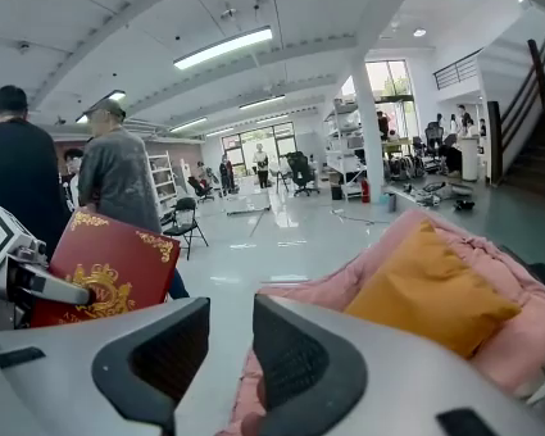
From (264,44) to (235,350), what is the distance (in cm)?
372.2

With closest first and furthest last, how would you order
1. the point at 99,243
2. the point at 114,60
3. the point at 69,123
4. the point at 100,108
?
the point at 99,243
the point at 100,108
the point at 114,60
the point at 69,123

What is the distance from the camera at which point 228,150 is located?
4.66 meters

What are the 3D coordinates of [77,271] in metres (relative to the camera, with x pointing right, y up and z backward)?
(-0.263, -0.081, -0.184)

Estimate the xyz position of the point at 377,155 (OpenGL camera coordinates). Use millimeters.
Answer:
(1911, 1075, -3297)

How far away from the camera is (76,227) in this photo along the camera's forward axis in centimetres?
19.9

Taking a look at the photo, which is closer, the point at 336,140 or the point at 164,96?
the point at 164,96

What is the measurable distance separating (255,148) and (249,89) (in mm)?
1467

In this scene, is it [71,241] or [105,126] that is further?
[105,126]

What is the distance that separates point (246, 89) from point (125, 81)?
2736 millimetres

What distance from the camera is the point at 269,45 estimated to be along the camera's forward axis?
2.43 m

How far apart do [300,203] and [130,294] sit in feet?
13.87

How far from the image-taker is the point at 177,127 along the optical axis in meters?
4.38

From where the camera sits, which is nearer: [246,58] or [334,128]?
[246,58]

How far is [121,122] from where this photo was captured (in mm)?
862

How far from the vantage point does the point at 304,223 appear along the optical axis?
3191 millimetres

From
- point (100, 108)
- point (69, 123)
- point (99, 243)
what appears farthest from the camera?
point (69, 123)

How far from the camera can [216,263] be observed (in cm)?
231.1

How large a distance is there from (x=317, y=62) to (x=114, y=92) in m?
3.69

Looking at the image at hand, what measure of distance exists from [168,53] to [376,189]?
4020 mm

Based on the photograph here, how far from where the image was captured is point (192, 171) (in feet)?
15.37

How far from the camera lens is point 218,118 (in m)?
4.48

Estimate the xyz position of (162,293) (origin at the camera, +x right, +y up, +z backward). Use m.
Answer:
(-0.144, -0.104, -0.227)
